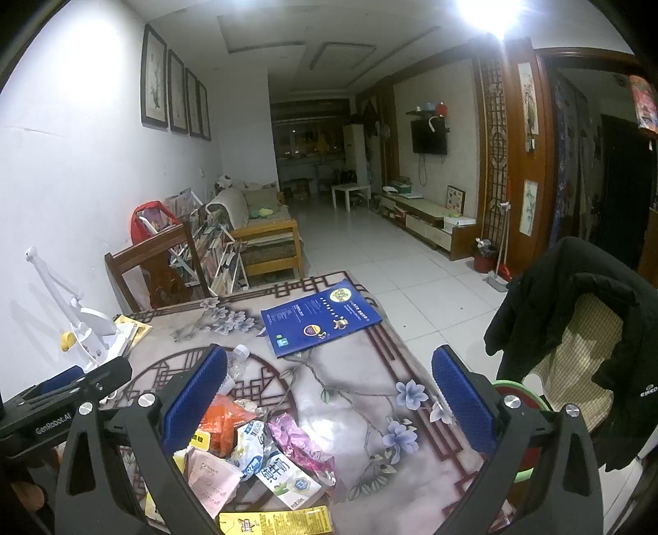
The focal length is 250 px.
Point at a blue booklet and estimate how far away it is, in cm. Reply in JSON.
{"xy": [307, 322], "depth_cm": 58.9}
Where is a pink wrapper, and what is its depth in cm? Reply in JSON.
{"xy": [298, 446], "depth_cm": 30.9}
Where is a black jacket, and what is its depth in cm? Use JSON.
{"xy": [535, 312], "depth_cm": 48.6}
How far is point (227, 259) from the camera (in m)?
1.615
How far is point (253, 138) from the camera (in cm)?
309.4
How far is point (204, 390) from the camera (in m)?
0.088
